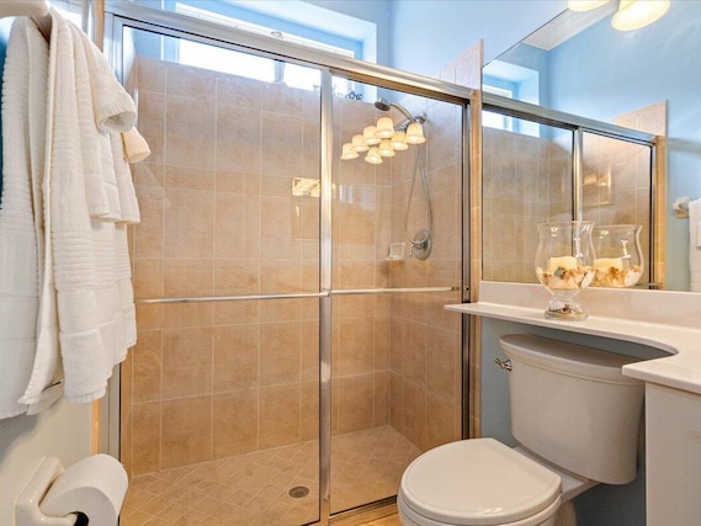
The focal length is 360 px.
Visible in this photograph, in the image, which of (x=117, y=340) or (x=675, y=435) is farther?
(x=117, y=340)

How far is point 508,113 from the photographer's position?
5.29 ft

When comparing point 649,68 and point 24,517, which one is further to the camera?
point 649,68

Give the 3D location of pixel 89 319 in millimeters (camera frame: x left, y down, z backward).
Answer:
(423, 92, -589)

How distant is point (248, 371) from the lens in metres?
1.91

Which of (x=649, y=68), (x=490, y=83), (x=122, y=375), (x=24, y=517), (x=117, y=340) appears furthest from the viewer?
(x=490, y=83)

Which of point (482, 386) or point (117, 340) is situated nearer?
point (117, 340)

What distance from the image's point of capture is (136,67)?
1.47m

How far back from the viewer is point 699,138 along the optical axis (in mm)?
1001

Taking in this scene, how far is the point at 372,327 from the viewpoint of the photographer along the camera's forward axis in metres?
1.94

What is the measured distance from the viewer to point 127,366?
1518 millimetres

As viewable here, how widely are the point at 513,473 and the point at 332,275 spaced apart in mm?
980

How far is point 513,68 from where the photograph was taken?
1552 mm

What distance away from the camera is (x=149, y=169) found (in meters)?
1.60

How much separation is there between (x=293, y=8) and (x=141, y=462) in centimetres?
270

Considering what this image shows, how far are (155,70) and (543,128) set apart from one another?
1.68 m

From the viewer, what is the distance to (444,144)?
1.83 metres

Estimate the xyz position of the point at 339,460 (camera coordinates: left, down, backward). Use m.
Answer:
(0.05, 0.93, -1.70)

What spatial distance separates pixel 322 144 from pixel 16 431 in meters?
1.34

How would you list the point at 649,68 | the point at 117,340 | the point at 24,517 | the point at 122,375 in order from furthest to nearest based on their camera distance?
the point at 122,375 > the point at 649,68 > the point at 117,340 > the point at 24,517

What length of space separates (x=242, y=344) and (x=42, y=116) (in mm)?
1443

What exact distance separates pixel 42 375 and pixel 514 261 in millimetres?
1591

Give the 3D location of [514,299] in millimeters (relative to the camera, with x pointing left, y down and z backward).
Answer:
(-692, 156, -1512)
